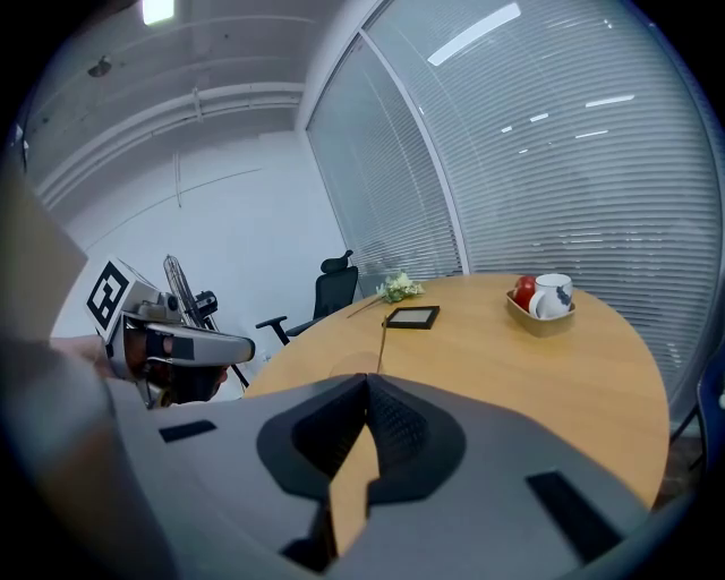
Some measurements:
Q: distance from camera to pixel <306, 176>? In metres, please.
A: About 1.47 meters.
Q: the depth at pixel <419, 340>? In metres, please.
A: About 0.39 meters.
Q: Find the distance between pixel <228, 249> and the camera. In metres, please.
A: About 1.23 meters.
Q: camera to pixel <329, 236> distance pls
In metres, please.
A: About 1.59 meters.
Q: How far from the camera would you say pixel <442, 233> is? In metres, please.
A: About 0.78 meters.
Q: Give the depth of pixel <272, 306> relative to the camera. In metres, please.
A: About 1.43 meters.
